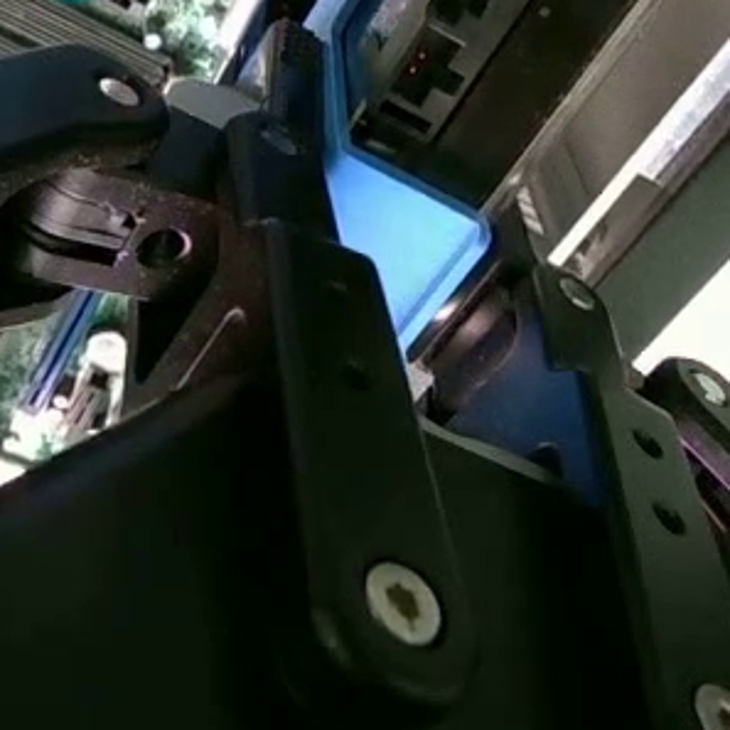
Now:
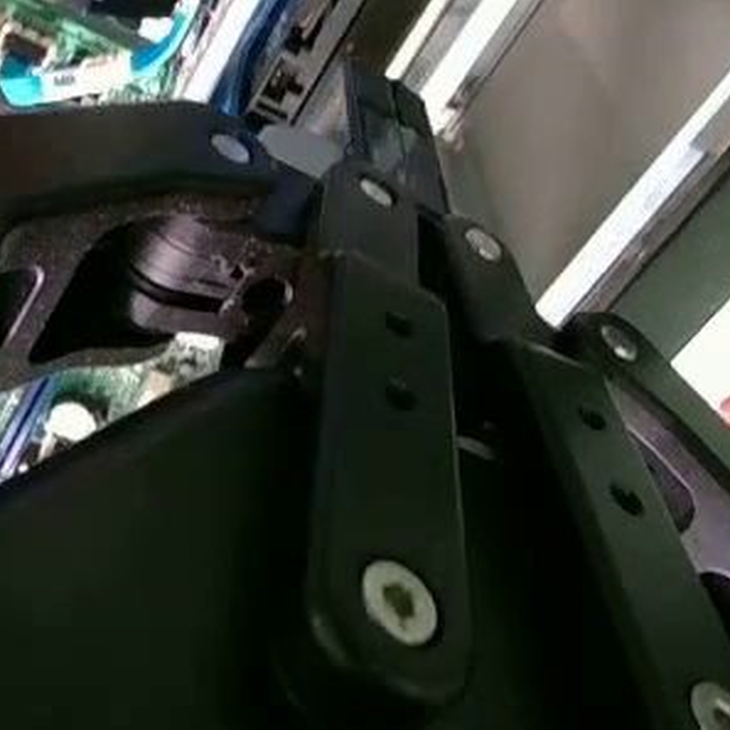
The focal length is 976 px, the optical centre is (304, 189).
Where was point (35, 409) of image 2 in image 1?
[71, 339]
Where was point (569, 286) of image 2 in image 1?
[668, 134]
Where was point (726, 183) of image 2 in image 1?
out of view
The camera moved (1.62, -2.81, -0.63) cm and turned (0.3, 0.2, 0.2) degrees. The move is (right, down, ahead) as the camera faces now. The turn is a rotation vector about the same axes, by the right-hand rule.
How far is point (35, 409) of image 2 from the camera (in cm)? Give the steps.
Same point in image 1: (71, 339)
Lens distortion: small
Without the rotation = (71, 339) rotated by (-0.3, -0.2, -0.2) degrees = (68, 345)
Parallax in y = 345 - 409 = -64 px
Pixels from centre = 345 - 189 = 156 px
Depth = (focal length * move down - pixels from centre * move ahead) / parallax = (976 * (-2.81) - 156 * (-0.63)) / (-64) = (-2742.56 - (-98.28)) / (-64) = -2644.28 / (-64) = 41.3 cm
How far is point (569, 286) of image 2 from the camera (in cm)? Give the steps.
Same point in image 1: (668, 134)
Lens distortion: small
Without the rotation = (668, 134) rotated by (-0.3, -0.2, -0.2) degrees = (664, 138)
Parallax in y = 138 - 286 = -148 px
Pixels from centre = 138 - 189 = -51 px
Depth = (focal length * move down - pixels from centre * move ahead) / parallax = (976 * (-2.81) - (-51) * (-0.63)) / (-148) = (-2742.56 - 32.13) / (-148) = -2774.69 / (-148) = 18.7 cm
